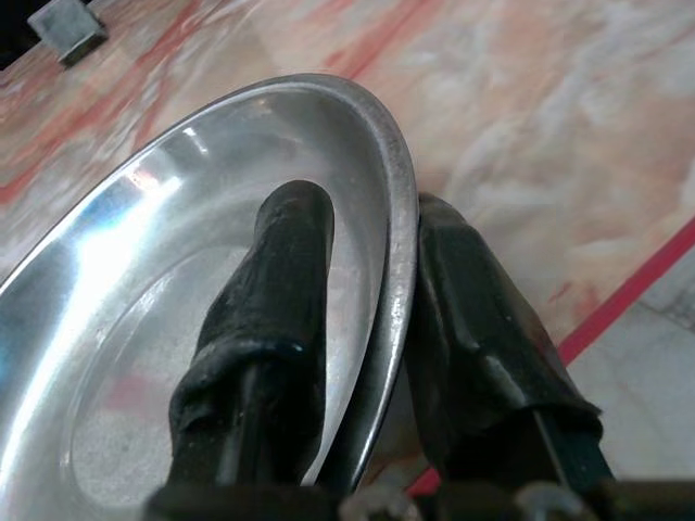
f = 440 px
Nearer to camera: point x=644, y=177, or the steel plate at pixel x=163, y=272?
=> That would be point x=644, y=177.
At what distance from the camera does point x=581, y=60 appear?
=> Close to 15.0 centimetres.
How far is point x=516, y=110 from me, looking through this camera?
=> 14.9 centimetres, roughly.
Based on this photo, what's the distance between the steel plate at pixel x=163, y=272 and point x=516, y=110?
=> ~15.4 centimetres
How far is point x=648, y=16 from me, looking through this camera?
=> It's roughly 14.7 centimetres from the lens.
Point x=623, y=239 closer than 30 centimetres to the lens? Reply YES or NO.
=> YES.
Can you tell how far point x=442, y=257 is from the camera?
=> 7.2 centimetres.
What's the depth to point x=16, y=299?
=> 18.9 centimetres.
